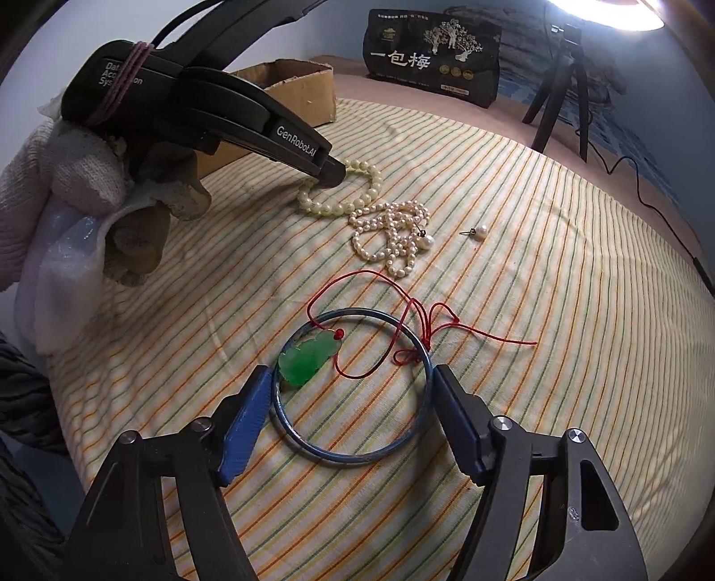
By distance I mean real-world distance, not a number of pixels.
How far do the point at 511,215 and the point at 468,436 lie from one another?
0.163 meters

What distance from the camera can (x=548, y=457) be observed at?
0.054 metres

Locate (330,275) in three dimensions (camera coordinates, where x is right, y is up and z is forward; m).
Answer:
(-0.012, 0.011, 0.146)

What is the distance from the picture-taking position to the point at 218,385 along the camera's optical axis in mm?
117

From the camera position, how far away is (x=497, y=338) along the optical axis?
122mm

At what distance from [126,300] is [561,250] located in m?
0.309

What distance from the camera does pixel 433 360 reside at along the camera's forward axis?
0.119m

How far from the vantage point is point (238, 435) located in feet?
0.241

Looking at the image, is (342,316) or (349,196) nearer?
(342,316)

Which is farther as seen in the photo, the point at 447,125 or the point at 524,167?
the point at 447,125

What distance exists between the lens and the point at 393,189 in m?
0.184

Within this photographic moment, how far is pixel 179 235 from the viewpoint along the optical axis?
17.7cm

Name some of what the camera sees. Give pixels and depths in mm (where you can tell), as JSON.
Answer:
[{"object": "green pendant", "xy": [306, 357], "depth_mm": 121}, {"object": "blue bangle", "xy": [349, 460]}]

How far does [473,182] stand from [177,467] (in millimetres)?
241

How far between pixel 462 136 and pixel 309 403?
279 millimetres

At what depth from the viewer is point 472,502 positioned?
83 millimetres

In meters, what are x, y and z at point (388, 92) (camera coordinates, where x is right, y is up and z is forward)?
(0.055, 0.311, 0.332)

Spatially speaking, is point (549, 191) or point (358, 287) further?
point (549, 191)
